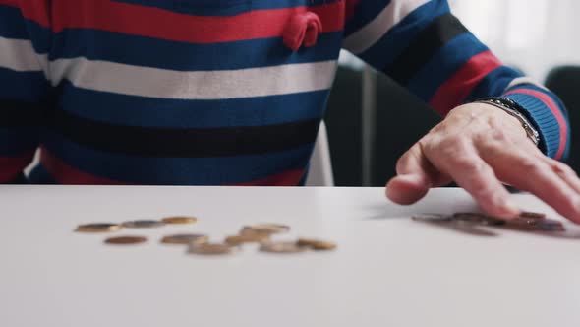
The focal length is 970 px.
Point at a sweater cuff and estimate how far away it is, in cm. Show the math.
Location: (543, 122)
Edges: (518, 90), (563, 154)
Span in the image = √((563 - 518)² + (154 - 90)²) = 78 px
Physical span ≈ 6.0 cm
Depth = focal length × physical span / span in the image = 970 × 6.0 / 78 = 74.6 cm
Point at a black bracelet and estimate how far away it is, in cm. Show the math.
Location: (514, 113)
Edges: (490, 97), (539, 134)
Span in the image = √((539 - 490)² + (134 - 97)²) = 61 px
Physical span ≈ 4.6 cm
Depth = focal length × physical span / span in the image = 970 × 4.6 / 61 = 73.1 cm
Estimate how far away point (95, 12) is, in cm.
79.5
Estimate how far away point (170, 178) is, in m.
0.84
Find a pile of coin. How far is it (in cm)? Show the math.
Location: (203, 239)
Edges: (76, 229), (335, 245)
Span in the image = √((335 - 76)² + (245 - 229)²) = 259 px
Physical span ≈ 13.5 cm
Depth = focal length × physical span / span in the image = 970 × 13.5 / 259 = 50.6 cm
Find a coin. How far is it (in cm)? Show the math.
Location: (265, 228)
Edges: (240, 231), (289, 228)
Span in the image = √((289 - 240)² + (231 - 228)²) = 49 px
Physical span ≈ 2.7 cm
Depth = focal length × physical span / span in the image = 970 × 2.7 / 49 = 53.4 cm
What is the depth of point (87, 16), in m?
0.79
